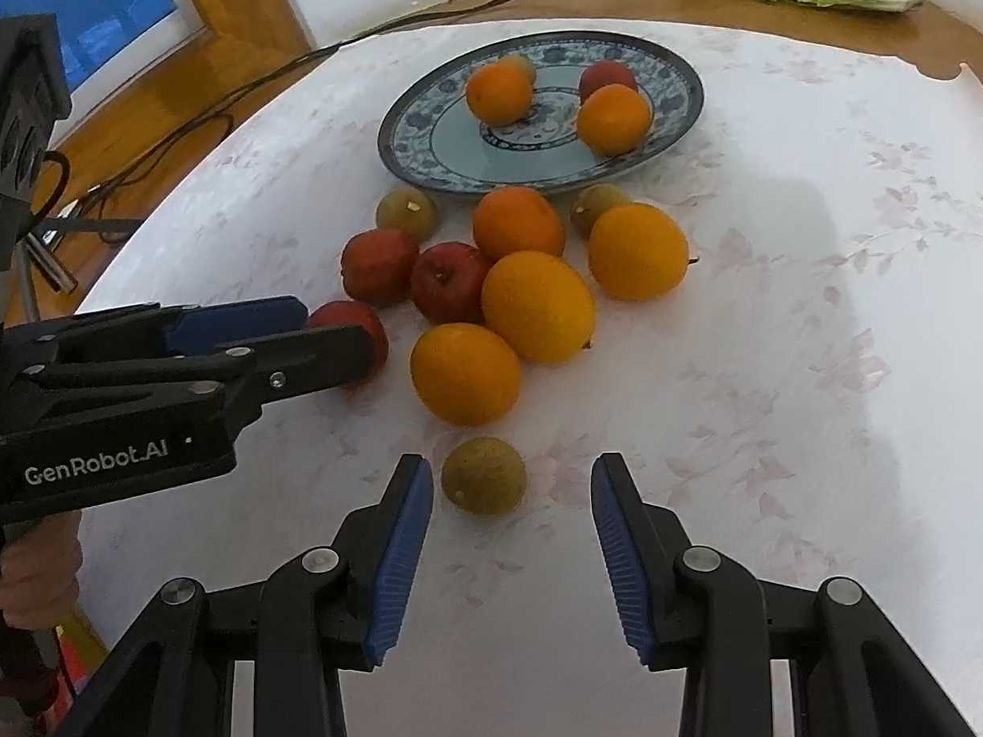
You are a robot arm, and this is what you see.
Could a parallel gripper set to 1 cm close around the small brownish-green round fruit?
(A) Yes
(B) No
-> B
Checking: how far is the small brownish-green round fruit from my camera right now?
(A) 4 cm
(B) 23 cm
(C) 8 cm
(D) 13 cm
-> D
